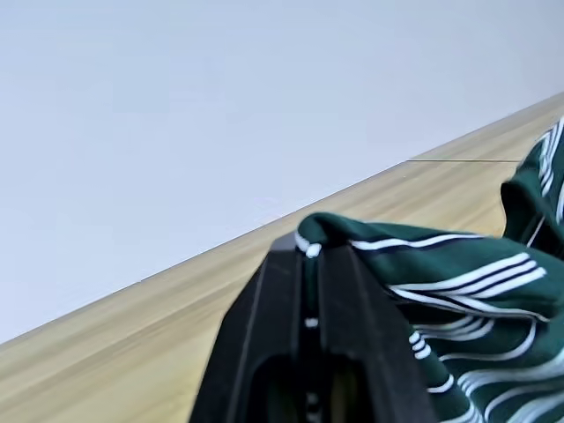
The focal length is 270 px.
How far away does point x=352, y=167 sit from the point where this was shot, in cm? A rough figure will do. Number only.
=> 77
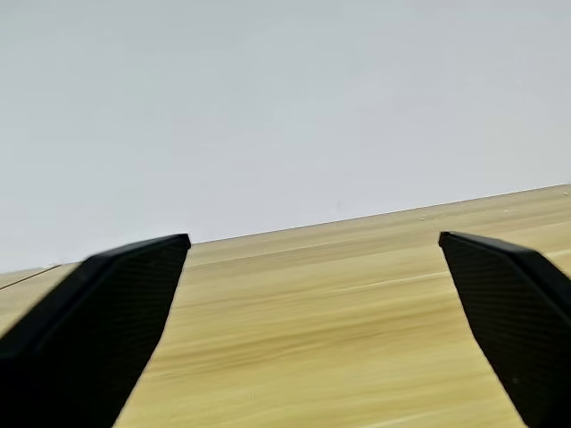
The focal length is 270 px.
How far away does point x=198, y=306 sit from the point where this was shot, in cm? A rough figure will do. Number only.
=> 38
